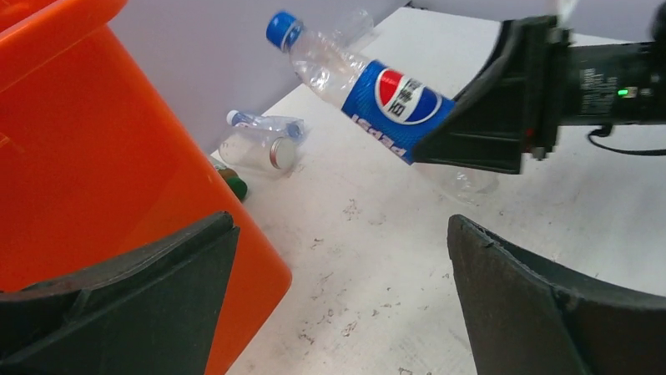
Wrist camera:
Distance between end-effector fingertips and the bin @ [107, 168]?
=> 19.6cm
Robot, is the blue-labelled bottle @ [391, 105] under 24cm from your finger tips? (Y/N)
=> Y
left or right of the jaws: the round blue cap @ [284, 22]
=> left
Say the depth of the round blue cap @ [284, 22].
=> 30.1cm
